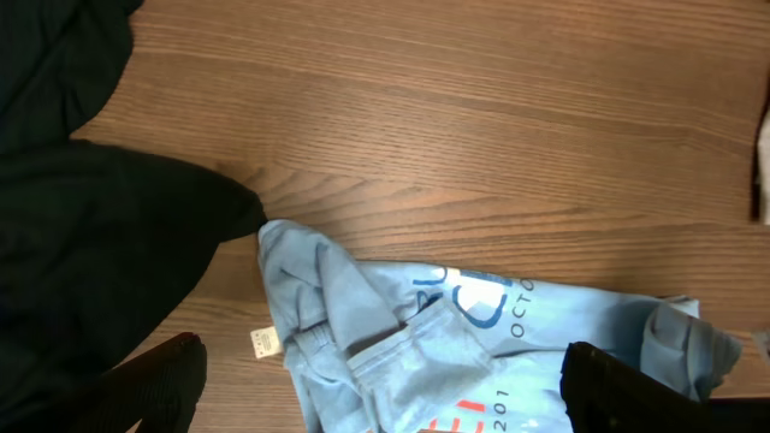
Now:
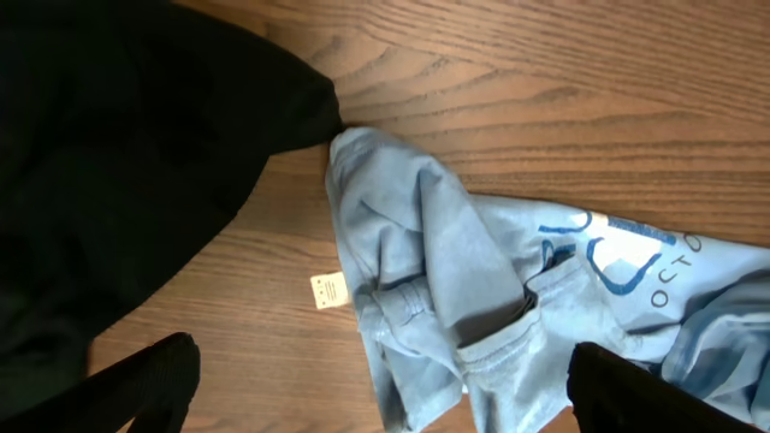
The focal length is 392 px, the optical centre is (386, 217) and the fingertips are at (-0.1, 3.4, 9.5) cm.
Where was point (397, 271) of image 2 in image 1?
[311, 318]
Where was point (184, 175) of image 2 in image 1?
[160, 258]
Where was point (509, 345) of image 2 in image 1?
[381, 355]
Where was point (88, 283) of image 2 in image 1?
[83, 345]
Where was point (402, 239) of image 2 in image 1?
[311, 294]
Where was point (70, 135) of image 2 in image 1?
[87, 238]
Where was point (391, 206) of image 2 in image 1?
[300, 269]
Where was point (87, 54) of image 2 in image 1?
[106, 188]
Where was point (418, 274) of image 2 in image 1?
[325, 319]
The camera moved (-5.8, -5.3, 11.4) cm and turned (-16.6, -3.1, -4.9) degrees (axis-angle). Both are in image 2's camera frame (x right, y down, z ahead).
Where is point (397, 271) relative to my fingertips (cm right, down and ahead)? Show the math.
In image 1: (311, 318)
Lens distortion: small
Corrected for the turn = (311, 318) rotated by (16.6, 3.1, 4.9) degrees = (331, 196)
Disparity in y = 196 - 271 = -75 px
Pixels from centre = 196 - 217 = -21 px
Depth = (focal length * move down - pixels from centre * move ahead) / disparity = (392 * (-5.3) - (-21) * 11.4) / (-75) = (-2077.6 - (-239.4)) / (-75) = -1838.2 / (-75) = 24.5 cm
Right of the camera = (x - centre x) * depth / focal length = (397 - 386) * 24.5 / 392 = 0.7 cm
Down from the camera = (y - centre y) * depth / focal length = (271 - 217) * 24.5 / 392 = 3.4 cm
From the fingertips = (right, down, depth) - fingertips = (0.7, 3.4, 24.5) - (-0.1, 3.4, 9.5) = (0.8, 0.0, 15.0) cm
Between the fingers? no
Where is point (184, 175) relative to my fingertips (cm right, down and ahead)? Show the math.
In image 1: (160, 258)
Lens distortion: small
Corrected for the turn = (160, 258) rotated by (16.6, 3.1, 4.9) degrees = (186, 125)
Disparity in y = 125 - 175 = -50 px
Pixels from centre = 125 - 217 = -92 px
Depth = (focal length * move down - pixels from centre * move ahead) / disparity = (392 * (-5.3) - (-92) * 11.4) / (-50) = (-2077.6 - (-1048.8)) / (-50) = -1028.8 / (-50) = 20.6 cm
Right of the camera = (x - centre x) * depth / focal length = (184 - 386) * 20.6 / 392 = -10.6 cm
Down from the camera = (y - centre y) * depth / focal length = (175 - 217) * 20.6 / 392 = -2.2 cm
From the fingertips = (right, down, depth) - fingertips = (-10.6, -2.2, 20.6) - (-0.1, 3.4, 9.5) = (-10.5, -5.6, 11.1) cm
Between the fingers? no
